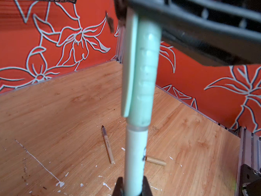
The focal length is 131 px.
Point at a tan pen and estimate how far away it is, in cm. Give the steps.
Pixel: (107, 145)
Edges: (102, 125), (113, 164)
Size in pixels = √((113 − 102)² + (164 − 125)²) = 41 px
Real size ≈ 11.8 cm
Depth = focal length × real size / size in pixels = 131 × 11.8 / 41 = 37.7 cm
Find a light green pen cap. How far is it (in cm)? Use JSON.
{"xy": [143, 77], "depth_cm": 5.8}
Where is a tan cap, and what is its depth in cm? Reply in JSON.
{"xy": [155, 160], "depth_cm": 37.1}
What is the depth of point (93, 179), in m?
0.313
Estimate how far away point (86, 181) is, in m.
0.308
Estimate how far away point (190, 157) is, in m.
0.412
